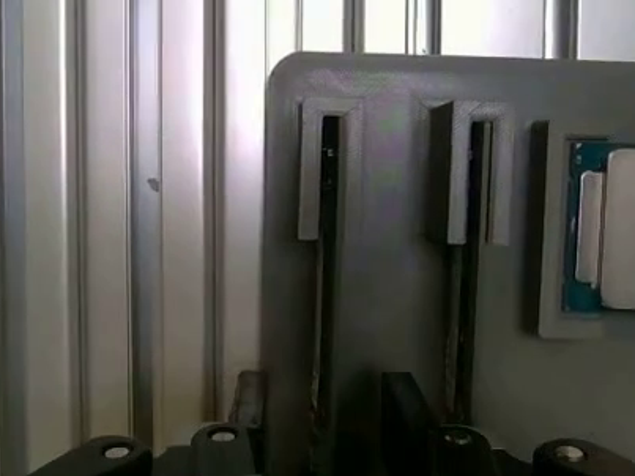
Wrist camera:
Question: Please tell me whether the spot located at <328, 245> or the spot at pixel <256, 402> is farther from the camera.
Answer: The spot located at <328, 245>, it's more distant.

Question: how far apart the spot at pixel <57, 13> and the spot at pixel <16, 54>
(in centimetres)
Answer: Roughly 1.7 cm.

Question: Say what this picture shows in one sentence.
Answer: A grey panel with two tall narrow slots and a chip with a silver lid at the right edge sits on a ridged silvery surface, with black gripper parts along the bottom.

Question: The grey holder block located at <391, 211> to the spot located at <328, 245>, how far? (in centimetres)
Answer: Roughly 2.3 cm.

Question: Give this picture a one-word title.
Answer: Fixture

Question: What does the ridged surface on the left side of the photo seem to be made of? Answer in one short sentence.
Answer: It seems to be made of metal.

